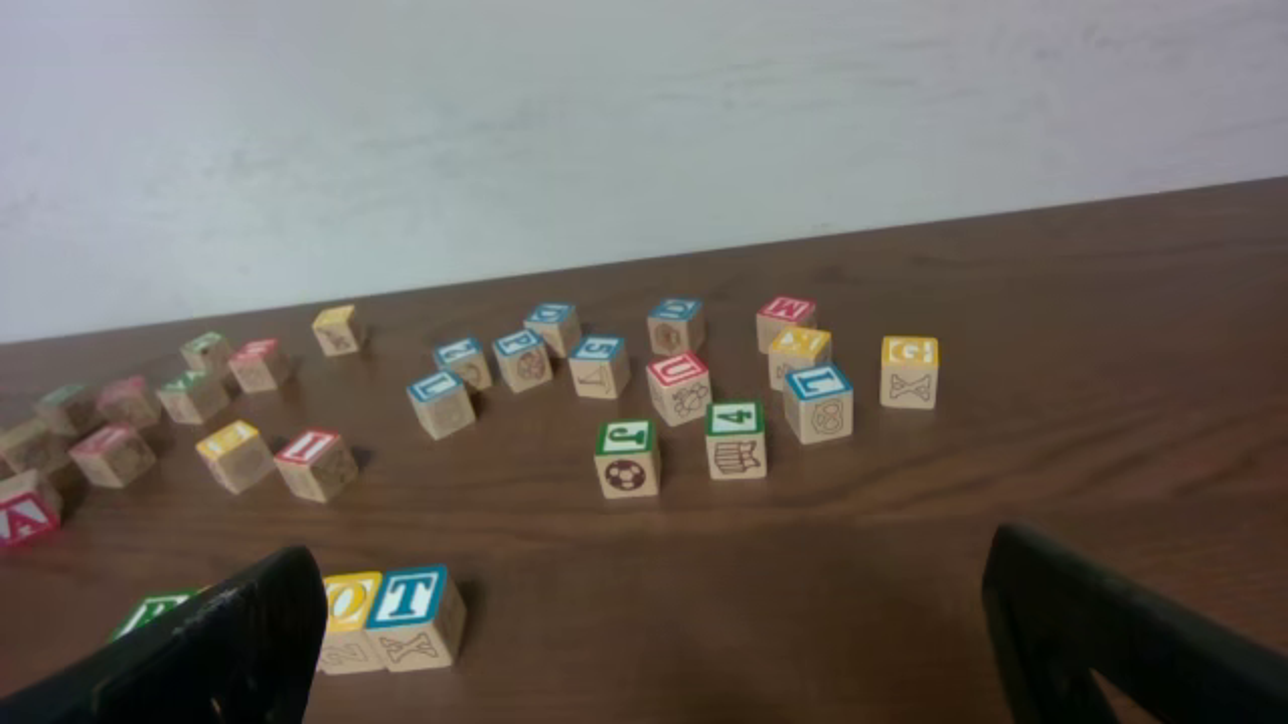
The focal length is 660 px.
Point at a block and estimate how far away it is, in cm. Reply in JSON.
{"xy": [417, 612], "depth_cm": 26.8}
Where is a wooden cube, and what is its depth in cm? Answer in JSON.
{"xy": [677, 373], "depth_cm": 39.1}
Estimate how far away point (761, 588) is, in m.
0.290
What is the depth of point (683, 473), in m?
0.360
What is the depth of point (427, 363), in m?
0.516
